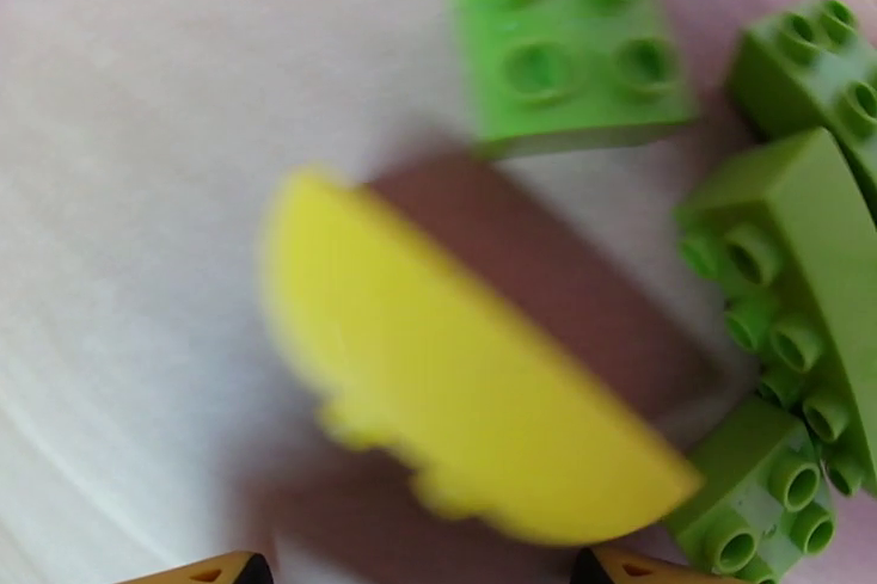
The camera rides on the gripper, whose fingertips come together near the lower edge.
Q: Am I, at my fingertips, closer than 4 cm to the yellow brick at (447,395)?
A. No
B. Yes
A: A.
